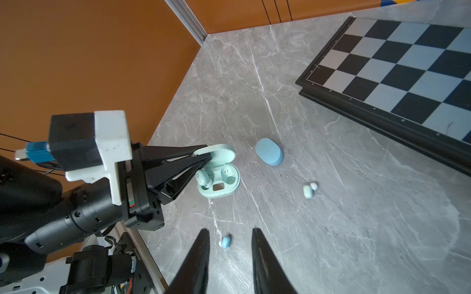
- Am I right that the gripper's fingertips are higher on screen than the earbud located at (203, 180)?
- No.
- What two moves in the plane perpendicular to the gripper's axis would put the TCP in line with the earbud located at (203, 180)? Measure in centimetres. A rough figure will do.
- Left 3 cm, down 5 cm.
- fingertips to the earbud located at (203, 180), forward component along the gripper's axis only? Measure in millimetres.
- 111 mm.
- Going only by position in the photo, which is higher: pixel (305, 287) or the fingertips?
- The fingertips.
